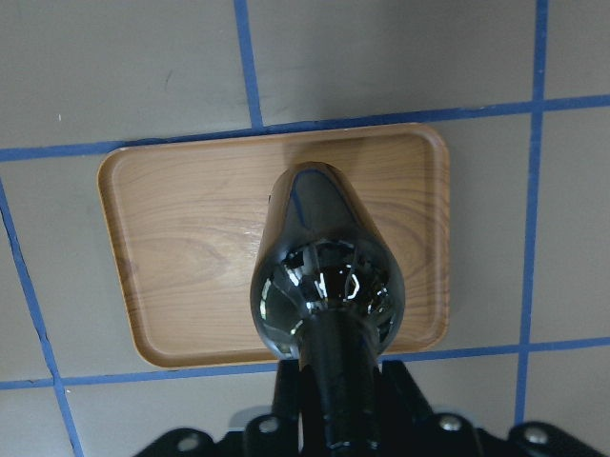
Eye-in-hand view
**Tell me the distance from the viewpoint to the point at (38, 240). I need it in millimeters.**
417 mm

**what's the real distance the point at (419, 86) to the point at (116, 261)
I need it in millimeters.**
319 mm

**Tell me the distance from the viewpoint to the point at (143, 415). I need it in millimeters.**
478 mm

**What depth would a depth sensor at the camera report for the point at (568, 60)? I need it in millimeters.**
373 mm

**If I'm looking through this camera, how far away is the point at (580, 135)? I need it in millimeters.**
392 mm

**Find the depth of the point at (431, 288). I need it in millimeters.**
434 mm

